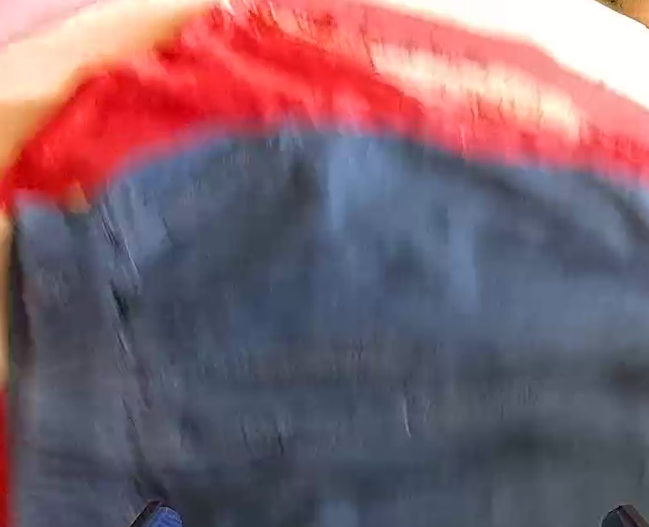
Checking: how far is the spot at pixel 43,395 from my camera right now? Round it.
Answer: 14 cm.
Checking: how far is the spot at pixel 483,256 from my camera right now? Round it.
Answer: 23 cm.
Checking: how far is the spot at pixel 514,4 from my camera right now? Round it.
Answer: 92 cm.
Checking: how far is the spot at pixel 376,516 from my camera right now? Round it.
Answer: 14 cm.
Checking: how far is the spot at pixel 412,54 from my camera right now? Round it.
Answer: 46 cm.
